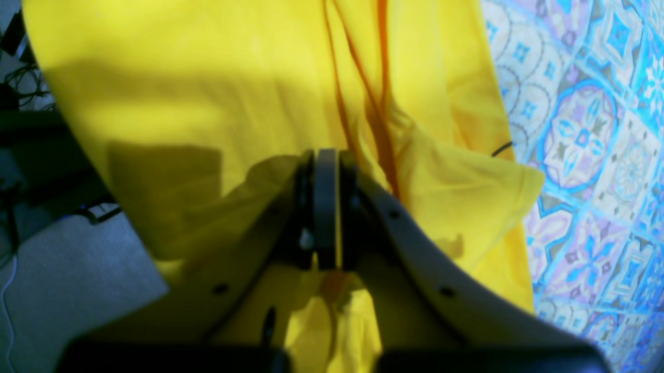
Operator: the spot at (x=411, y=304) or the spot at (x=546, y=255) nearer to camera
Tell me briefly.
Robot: It looks like the spot at (x=411, y=304) is nearer.
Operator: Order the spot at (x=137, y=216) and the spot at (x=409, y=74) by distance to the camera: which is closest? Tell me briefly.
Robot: I'd say the spot at (x=137, y=216).
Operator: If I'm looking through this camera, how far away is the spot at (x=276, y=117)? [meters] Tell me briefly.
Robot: Looks like 0.130 m.
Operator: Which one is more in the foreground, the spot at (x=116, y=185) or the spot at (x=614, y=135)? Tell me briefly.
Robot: Pretty sure it's the spot at (x=116, y=185).
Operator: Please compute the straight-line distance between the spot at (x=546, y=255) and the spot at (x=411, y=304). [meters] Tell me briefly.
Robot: Around 0.242 m, point to point.
